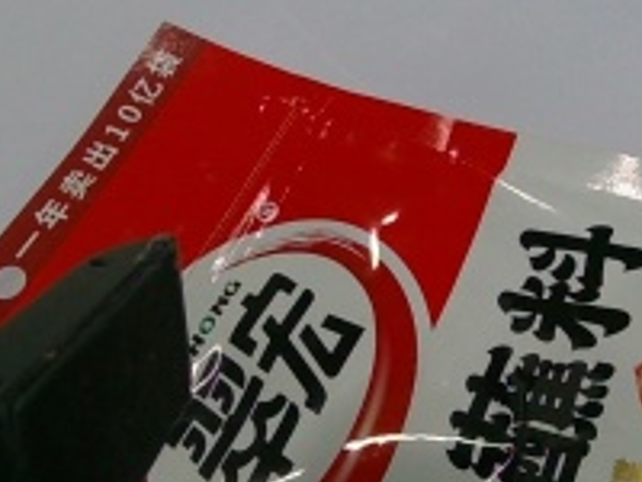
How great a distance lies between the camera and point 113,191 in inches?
6.94

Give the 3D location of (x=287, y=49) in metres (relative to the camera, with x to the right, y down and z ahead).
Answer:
(-0.009, -0.056, 0.204)

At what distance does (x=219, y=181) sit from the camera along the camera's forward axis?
173 millimetres

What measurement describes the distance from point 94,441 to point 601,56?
0.153 m

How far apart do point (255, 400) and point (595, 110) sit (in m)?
0.104

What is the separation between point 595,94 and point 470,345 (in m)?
0.076

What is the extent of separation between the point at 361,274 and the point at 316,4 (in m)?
0.100

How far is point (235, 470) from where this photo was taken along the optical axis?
136 mm

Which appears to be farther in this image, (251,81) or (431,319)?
(251,81)

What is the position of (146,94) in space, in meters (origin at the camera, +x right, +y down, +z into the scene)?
(-0.045, -0.038, 0.188)

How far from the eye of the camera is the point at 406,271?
0.489 ft

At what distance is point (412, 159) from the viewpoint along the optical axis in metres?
0.164

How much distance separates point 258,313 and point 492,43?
3.82 inches

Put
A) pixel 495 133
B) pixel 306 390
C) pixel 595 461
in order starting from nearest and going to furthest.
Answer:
pixel 595 461 → pixel 306 390 → pixel 495 133

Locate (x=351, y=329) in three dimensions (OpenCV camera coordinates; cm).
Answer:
(0.7, 1.8, 14.5)

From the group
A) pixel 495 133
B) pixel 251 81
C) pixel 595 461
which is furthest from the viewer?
pixel 251 81

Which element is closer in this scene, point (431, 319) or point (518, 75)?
point (431, 319)

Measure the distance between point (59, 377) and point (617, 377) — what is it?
0.092 meters

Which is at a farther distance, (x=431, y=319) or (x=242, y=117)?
(x=242, y=117)

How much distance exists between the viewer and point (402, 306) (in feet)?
0.475

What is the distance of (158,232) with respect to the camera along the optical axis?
0.170m

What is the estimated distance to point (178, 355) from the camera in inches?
3.72

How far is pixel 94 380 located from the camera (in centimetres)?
7.5
